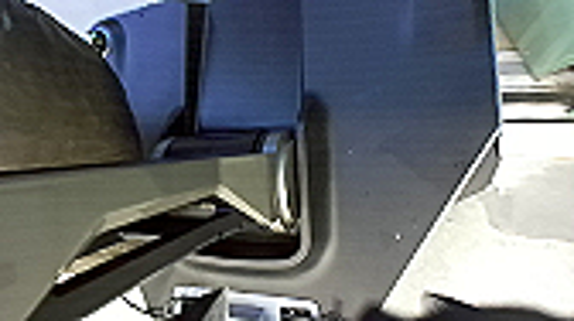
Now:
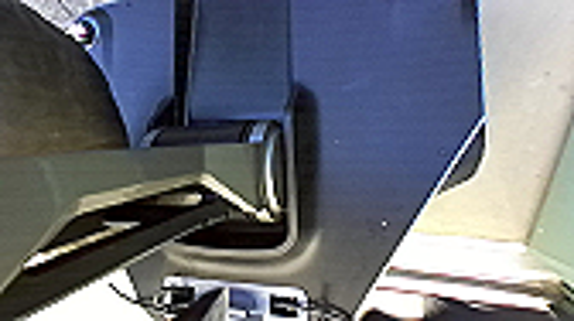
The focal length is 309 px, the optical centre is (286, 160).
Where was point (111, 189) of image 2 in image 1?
[131, 205]
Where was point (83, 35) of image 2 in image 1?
[97, 46]
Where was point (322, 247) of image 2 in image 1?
[336, 259]
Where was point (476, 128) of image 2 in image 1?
[490, 141]
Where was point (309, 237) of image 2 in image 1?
[322, 247]
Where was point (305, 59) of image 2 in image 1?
[318, 69]
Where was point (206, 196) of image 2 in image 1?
[221, 207]
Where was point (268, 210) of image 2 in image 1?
[281, 221]
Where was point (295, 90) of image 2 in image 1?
[306, 100]
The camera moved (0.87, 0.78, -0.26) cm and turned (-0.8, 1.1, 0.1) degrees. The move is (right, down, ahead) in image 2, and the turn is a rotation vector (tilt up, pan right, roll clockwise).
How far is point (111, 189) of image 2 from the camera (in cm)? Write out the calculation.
In image 1: (131, 205)
Lens distortion: small
With the camera's turn undone = (131, 205) rotated by (0.8, -1.1, -0.1) degrees = (124, 201)
Parallax in x = 124 - 111 = 13 px
Pixels from centre = 124 - 286 = -162 px
Depth = (focal length * move right - pixels from centre * move ahead) / parallax = (309 * 0.87 - (-162) * (-0.26)) / 13 = (268.83 - 42.12) / 13 = 226.71 / 13 = 17.4 cm
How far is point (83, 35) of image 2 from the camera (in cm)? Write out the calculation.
In image 1: (97, 46)
Lens distortion: small
With the camera's turn undone = (97, 46) rotated by (0.8, -1.1, -0.1) degrees = (88, 40)
Parallax in x = 88 - 83 = 5 px, too small to triangulate
Depth: about 49.5 cm
